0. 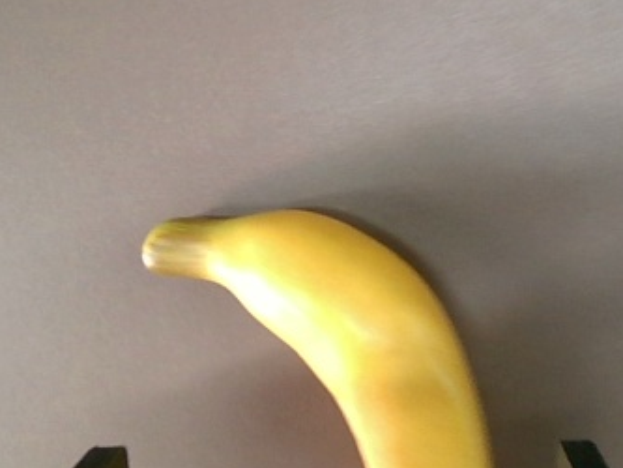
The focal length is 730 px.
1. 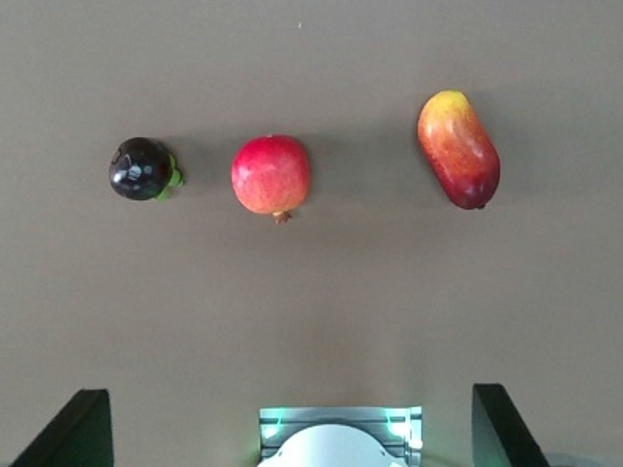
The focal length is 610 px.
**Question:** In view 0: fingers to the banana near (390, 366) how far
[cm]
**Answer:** 3.3 cm

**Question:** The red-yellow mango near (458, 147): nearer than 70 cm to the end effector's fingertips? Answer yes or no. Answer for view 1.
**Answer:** yes

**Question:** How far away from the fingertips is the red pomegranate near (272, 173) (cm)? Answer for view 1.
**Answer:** 41.9 cm

